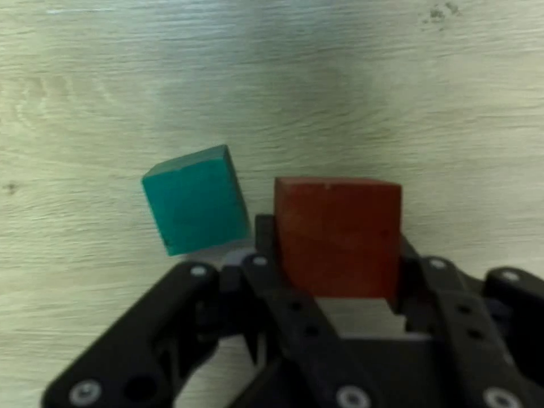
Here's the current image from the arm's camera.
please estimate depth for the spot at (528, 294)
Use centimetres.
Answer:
11.6 centimetres
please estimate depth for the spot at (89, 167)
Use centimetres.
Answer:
27.5 centimetres
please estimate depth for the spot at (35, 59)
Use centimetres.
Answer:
25.3 centimetres
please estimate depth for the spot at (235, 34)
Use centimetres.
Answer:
26.1 centimetres
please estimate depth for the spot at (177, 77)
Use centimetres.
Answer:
26.5 centimetres
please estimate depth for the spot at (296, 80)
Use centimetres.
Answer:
27.3 centimetres
